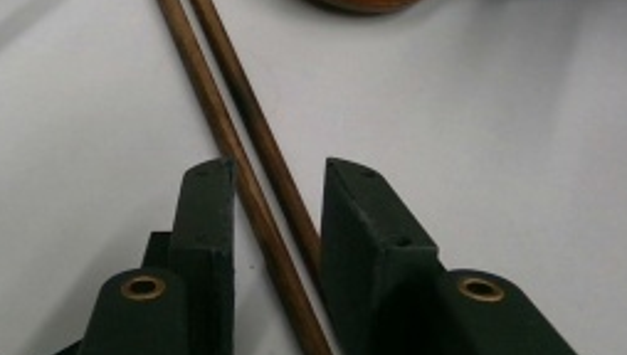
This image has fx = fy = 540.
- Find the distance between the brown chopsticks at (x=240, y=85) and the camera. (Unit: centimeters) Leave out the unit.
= 16.1
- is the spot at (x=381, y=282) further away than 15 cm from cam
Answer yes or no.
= no
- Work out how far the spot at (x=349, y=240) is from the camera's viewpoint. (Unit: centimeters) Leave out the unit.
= 8.7
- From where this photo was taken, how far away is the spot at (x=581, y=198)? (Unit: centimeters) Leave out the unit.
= 17.9
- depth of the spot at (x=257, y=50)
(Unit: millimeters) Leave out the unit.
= 176
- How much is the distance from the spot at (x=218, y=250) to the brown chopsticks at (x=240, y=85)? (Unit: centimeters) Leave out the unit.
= 9.7
